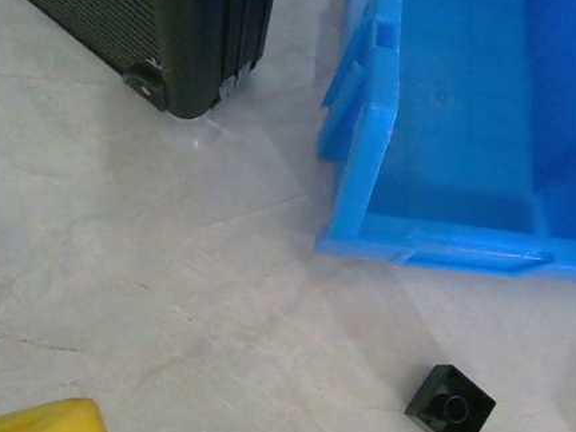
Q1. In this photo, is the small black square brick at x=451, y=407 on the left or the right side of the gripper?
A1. Right

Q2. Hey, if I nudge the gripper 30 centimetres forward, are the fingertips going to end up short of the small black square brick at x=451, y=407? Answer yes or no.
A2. No

